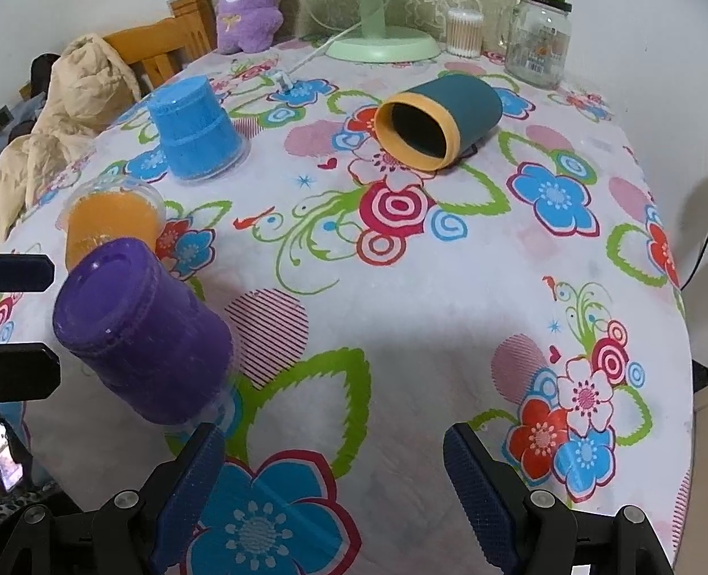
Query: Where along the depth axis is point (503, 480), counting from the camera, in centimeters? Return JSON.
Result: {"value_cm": 7.4}
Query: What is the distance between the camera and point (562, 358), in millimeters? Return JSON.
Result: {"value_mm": 163}
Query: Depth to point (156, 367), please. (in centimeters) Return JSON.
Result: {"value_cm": 11.5}
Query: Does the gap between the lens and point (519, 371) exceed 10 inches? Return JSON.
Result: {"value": false}
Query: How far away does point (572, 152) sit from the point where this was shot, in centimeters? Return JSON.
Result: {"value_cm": 27.5}
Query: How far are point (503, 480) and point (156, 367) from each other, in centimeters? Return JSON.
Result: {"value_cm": 12.3}
